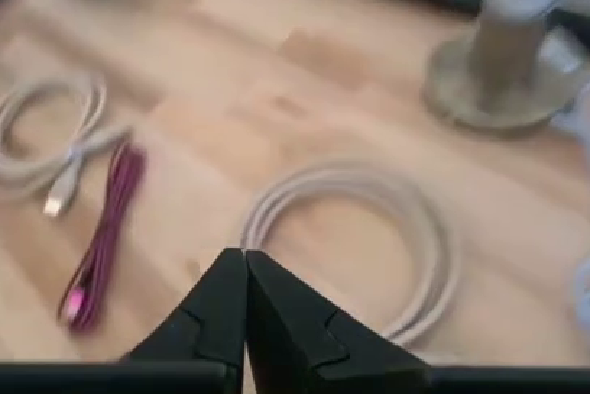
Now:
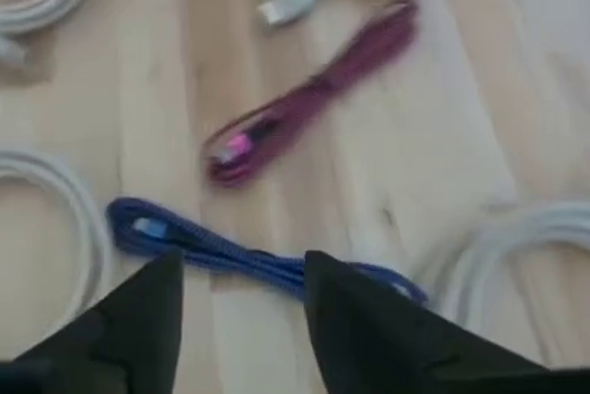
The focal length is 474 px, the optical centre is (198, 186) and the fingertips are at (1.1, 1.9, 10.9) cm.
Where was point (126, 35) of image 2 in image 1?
out of view
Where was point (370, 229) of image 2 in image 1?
[189, 282]
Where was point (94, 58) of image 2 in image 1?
out of view
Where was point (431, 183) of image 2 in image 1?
[205, 228]
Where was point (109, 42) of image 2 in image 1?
out of view
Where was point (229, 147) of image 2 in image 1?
[73, 303]
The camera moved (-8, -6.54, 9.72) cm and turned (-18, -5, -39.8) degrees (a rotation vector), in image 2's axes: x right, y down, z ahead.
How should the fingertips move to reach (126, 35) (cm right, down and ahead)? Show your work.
In image 1: out of view, so can't triangulate
Estimated depth ~ 31.8 cm
Right of the camera = (x - centre x) * depth / focal length = (126 - 198) * 31.8 / 474 = -4.8 cm
Down from the camera = (y - centre y) * depth / focal length = (35 - 186) * 31.8 / 474 = -10.1 cm
From the fingertips = (right, down, depth) - fingertips = (-4.8, -10.1, 31.8) - (1.1, 1.9, 10.9) = (-5.9, -12.0, 20.9) cm
Between the fingers? no
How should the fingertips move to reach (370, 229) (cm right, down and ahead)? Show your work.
In image 1: (189, 282)
Lens distortion: small
With the camera's turn undone = (189, 282) rotated by (18, 5, 39.8) degrees = (218, 129)
Parallax in x = 218 - 370 = -152 px
Pixels from centre = 218 - 198 = 20 px
Depth = (focal length * move right - pixels from centre * move ahead) / parallax = (474 * (-8) - 20 * 9.72) / (-152) = (-3792 - 194.4) / (-152) = -3986.4 / (-152) = 26.2 cm
Right of the camera = (x - centre x) * depth / focal length = (370 - 198) * 26.2 / 474 = 9.5 cm
Down from the camera = (y - centre y) * depth / focal length = (229 - 186) * 26.2 / 474 = 2.4 cm
From the fingertips = (right, down, depth) - fingertips = (9.5, 2.4, 26.2) - (1.1, 1.9, 10.9) = (8.4, 0.5, 15.3) cm
Between the fingers? no
